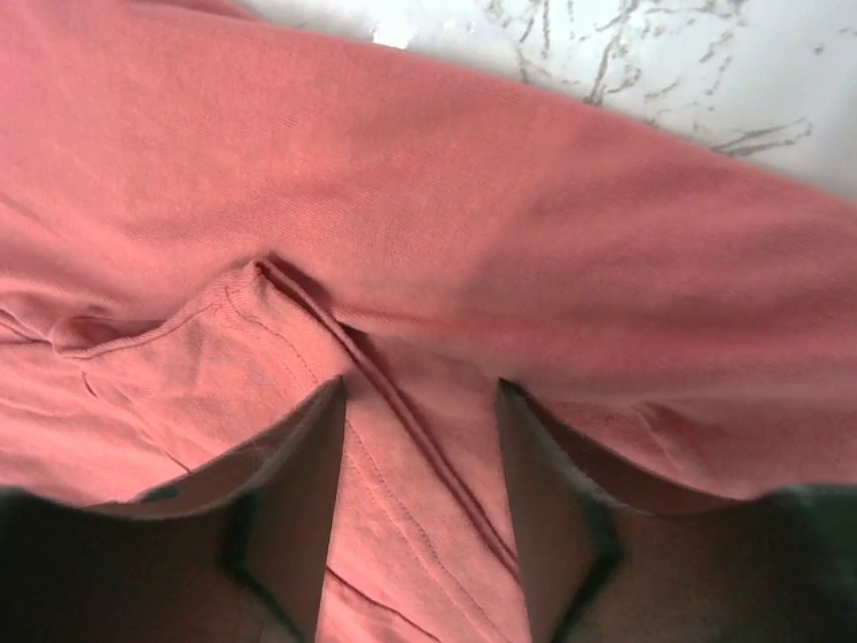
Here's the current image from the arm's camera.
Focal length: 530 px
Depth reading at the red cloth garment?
0.144 metres, roughly.

